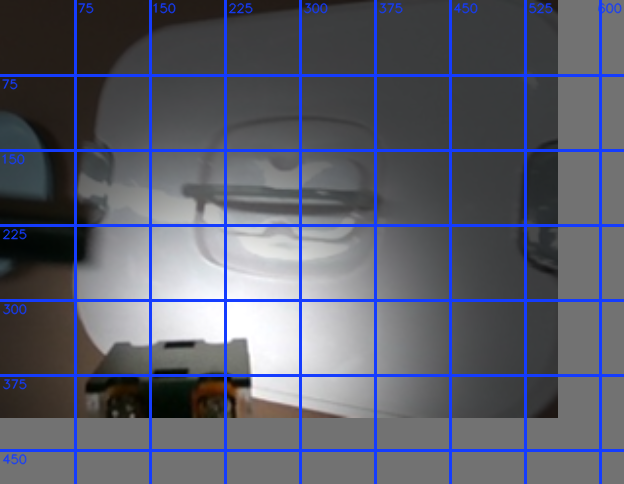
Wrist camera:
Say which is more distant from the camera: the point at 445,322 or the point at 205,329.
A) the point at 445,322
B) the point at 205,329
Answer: B
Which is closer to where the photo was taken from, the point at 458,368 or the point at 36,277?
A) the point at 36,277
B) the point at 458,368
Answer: B
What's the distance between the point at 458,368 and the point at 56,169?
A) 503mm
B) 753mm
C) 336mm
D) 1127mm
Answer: A
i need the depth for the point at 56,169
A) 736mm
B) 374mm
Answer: A
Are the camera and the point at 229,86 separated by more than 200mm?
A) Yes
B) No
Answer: A
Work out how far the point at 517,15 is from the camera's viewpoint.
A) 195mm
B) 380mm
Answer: B
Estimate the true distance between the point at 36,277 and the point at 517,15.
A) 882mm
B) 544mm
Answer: B
